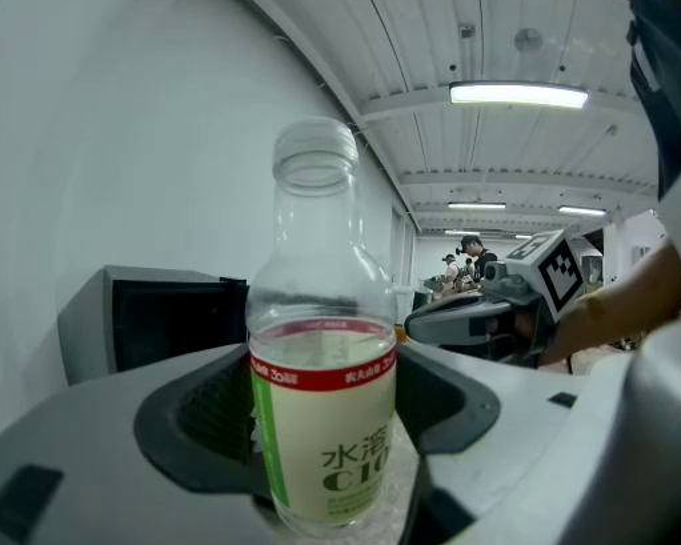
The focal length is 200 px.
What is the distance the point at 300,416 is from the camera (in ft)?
0.243

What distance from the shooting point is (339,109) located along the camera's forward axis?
5.658 ft

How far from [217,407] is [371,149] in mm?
3138

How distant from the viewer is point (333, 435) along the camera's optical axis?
82 millimetres

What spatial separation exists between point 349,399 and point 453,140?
319.8 centimetres

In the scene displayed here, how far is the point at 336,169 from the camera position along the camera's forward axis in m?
0.088

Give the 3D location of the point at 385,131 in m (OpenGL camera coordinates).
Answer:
(0.635, 1.819, -2.239)

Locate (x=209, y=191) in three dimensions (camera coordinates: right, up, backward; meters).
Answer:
(-0.620, 0.380, -0.787)

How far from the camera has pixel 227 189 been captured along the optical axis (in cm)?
86.8

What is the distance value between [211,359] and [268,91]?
1.526 meters

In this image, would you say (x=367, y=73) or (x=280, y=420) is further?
(x=367, y=73)

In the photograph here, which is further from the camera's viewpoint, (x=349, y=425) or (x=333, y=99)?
(x=333, y=99)

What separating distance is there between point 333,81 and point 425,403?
82.76 inches

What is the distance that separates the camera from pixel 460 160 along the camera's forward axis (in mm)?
2671

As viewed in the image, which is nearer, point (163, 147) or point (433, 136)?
point (163, 147)

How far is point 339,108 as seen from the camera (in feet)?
5.644

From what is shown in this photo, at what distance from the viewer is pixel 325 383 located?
7.3cm

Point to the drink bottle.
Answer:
[321,403]
